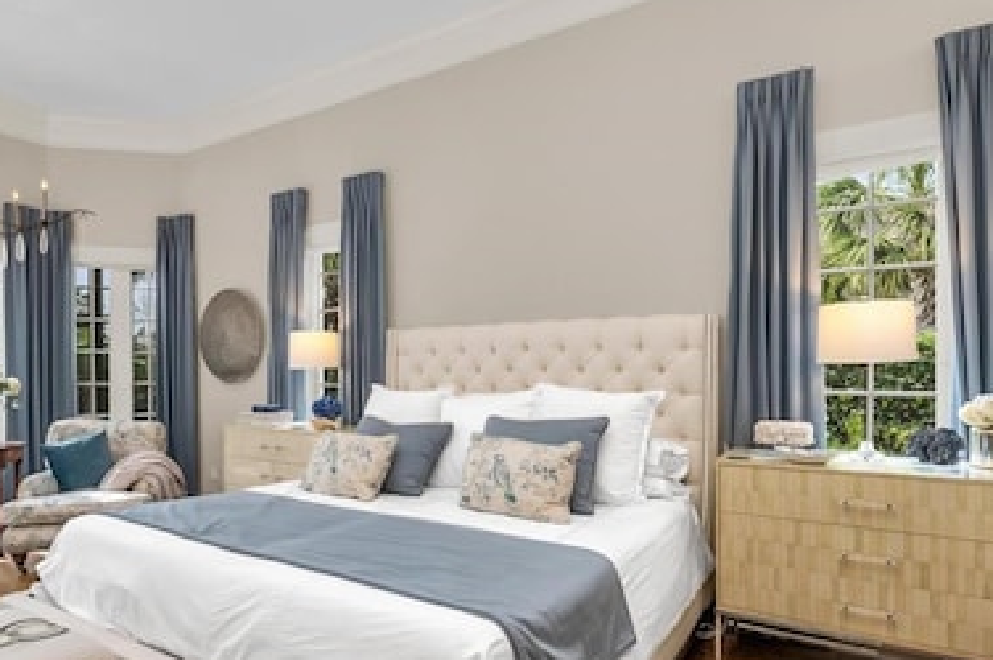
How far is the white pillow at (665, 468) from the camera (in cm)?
313.7
